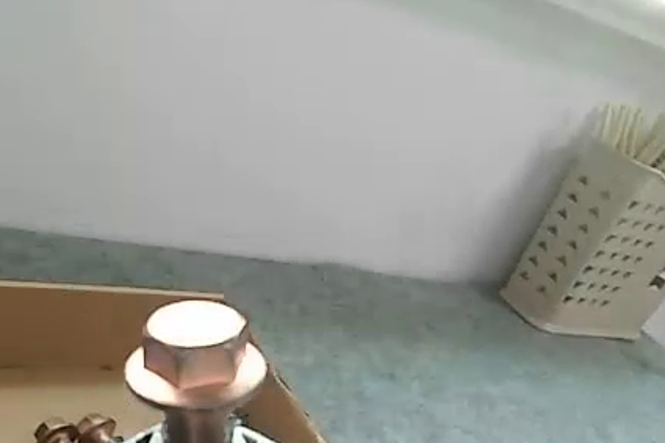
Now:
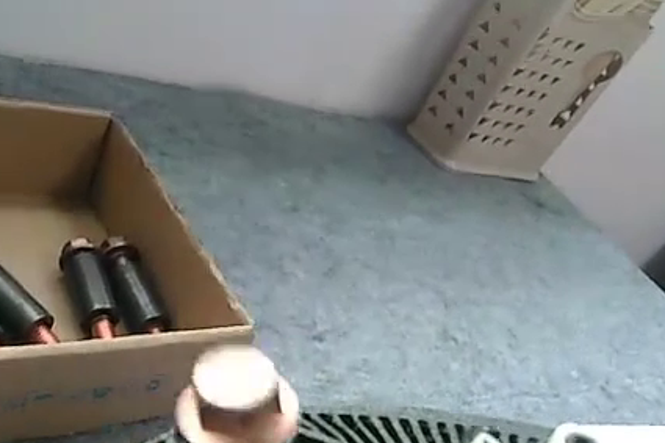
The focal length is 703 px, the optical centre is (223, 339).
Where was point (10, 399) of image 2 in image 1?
out of view
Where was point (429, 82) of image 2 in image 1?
[519, 249]
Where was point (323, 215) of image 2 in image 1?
[420, 380]
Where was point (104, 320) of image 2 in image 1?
out of view
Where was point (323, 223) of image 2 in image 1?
[420, 388]
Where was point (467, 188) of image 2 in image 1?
[566, 349]
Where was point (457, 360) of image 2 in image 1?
out of view
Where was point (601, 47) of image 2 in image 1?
out of view
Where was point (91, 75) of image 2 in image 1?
[200, 257]
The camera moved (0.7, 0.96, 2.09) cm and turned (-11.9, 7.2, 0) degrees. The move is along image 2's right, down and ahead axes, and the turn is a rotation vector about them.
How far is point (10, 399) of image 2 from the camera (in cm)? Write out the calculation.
Match in image 1: out of view, so can't triangulate
Estimated depth ≈ 23.5 cm
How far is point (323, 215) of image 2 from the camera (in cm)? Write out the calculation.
Match in image 1: (420, 380)
Lens distortion: small
Corrected for the turn = (420, 380) rotated by (11.9, -7.2, 0) degrees = (329, 234)
Parallax in y = 234 - 215 = 19 px
Pixels from centre = 234 - 339 = -105 px
Depth = (focal length × move down - pixels from centre × move ahead) / parallax = (703 × 0.96 - (-105) × 2.09) / 19 = (674.88 - (-219.45)) / 19 = 894.33 / 19 = 47.1 cm
